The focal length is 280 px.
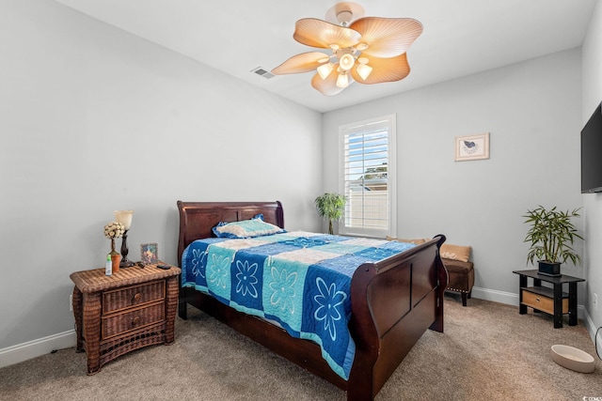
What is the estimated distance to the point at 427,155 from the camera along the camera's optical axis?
417 centimetres

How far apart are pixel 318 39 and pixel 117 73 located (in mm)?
2073

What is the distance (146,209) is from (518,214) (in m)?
4.31

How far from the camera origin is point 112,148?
2.79 metres

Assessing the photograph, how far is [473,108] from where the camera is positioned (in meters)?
3.75

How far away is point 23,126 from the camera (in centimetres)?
230

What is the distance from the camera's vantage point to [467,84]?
3799 mm

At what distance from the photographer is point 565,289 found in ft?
10.1

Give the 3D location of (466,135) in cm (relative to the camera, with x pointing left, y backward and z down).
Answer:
(-222, -382, -87)

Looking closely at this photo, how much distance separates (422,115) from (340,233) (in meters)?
2.38

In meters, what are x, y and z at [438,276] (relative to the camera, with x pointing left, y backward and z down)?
(-1.33, -2.73, 0.73)

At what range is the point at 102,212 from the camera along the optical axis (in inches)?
106

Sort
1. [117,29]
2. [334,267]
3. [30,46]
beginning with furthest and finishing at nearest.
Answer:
1. [117,29]
2. [30,46]
3. [334,267]

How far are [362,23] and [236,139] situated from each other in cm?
241

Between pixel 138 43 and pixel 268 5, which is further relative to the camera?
pixel 138 43

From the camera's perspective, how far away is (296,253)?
7.79ft

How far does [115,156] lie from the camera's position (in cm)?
280

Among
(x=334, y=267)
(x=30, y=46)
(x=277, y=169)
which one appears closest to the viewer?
(x=334, y=267)

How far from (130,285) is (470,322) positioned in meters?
3.23

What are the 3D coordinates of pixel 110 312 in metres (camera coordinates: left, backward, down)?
(1.45, -2.16, 0.85)

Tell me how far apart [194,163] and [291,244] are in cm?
163

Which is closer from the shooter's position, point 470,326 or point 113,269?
point 113,269
